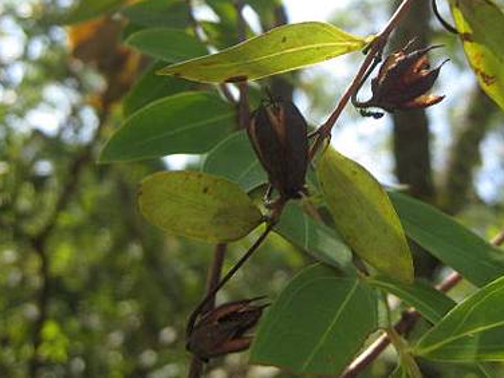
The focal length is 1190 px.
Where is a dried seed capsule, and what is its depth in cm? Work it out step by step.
Position in the image: (280, 145)
Edges: (270, 101), (294, 197)
Size in the image = sqrt((294 - 270)^2 + (197 - 101)^2) = 99 px
Real size: about 1.4 cm
Distance = focal length * real size / size in the image = 1190 * 1.4 / 99 = 16.8 cm
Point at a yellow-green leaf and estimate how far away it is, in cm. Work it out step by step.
Position in the image: (271, 54)
Edges: (158, 73), (367, 40)
Size in the image = sqrt((367 - 158)^2 + (73 - 40)^2) = 212 px
Real size: about 3.3 cm
Distance = focal length * real size / size in the image = 1190 * 3.3 / 212 = 18.5 cm
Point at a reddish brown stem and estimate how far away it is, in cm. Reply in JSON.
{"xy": [371, 56], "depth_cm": 18.6}
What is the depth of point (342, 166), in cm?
18.5
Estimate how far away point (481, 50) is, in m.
0.187
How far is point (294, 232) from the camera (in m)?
0.202
